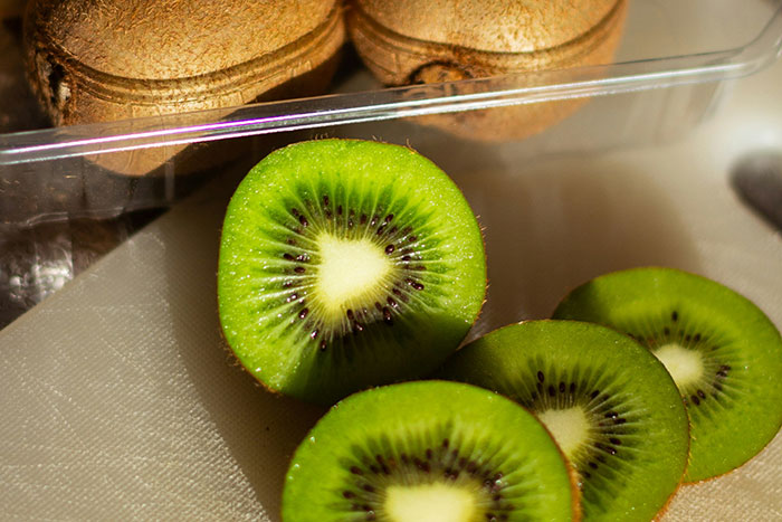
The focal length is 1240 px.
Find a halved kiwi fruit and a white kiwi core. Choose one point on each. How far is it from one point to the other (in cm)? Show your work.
Halved kiwi fruit: at (347, 267), depth ≈ 22.2 cm
White kiwi core: at (349, 272), depth ≈ 22.2 cm
Difference in the image plane ≈ 0.1 cm
Depth difference = 22.2 - 22.2 = 0.0 cm
Total distance = √(difference in the image plane² + depth difference²) = √(0.1² + 0.0²) = 0.1 cm
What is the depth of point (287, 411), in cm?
23.3
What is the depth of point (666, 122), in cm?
28.2
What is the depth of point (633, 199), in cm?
27.7
